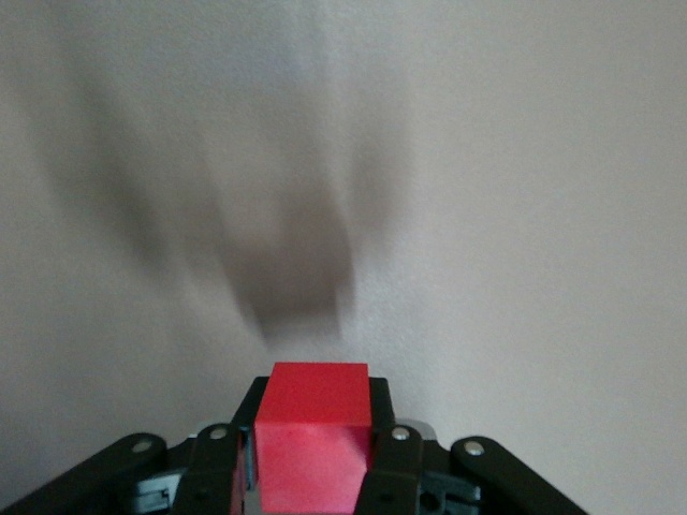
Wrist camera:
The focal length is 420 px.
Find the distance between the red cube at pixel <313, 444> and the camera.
Close to 11.5 centimetres.

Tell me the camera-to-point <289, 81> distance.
Maybe 15.8 centimetres.

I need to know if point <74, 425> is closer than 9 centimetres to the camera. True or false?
false

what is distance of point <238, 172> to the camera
Somewhere near 16.8 centimetres.

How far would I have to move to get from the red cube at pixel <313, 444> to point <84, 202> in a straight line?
That's roughly 13.3 centimetres.

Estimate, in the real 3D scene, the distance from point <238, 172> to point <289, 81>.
Looks like 4.1 centimetres.

